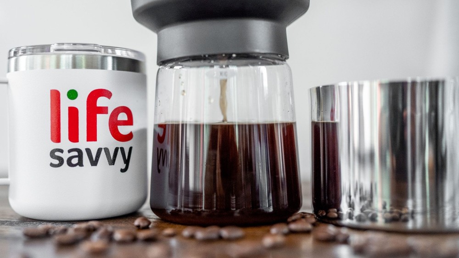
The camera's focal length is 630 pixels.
the glass jar base at pixel column 224, row 215 max extent: 3.6 in
the glass coffee carafe at pixel column 225, row 141 measured width: 4.3 in
the white mug body at pixel column 76, row 142 width estimate: 3.6 in
the clear plastic lid at pixel column 76, row 50 measured length: 3.5 in
